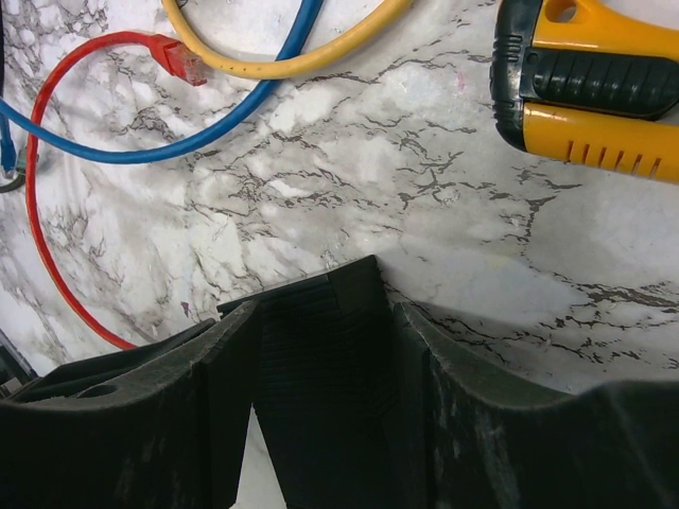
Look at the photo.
### What is the direct line distance between the spot at (x=315, y=125) and the spot at (x=390, y=468)?
(a) 0.125 m (b) 0.286 m (c) 0.189 m (d) 0.083 m
a

### Q: distance between the spot at (x=35, y=278) and the spot at (x=654, y=365)?
(a) 0.469 m (b) 0.310 m
a

### How far is the spot at (x=35, y=278) from where the picture was taken?
(a) 0.268 m (b) 0.391 m
b

### Which of these is closer to the viewer: the spot at (x=315, y=125) or the spot at (x=90, y=84)?
(a) the spot at (x=315, y=125) (b) the spot at (x=90, y=84)
a

### Would you say the spot at (x=257, y=451) lies more than 0.1 m from where the camera is?
(a) Yes (b) No
a

### Am I right that the spot at (x=654, y=365) is closer to the camera than the spot at (x=390, y=468), or not?
(a) Yes (b) No
a

### What's the z-distance of the spot at (x=481, y=165) from the camera?
(a) 0.125 m (b) 0.222 m
a

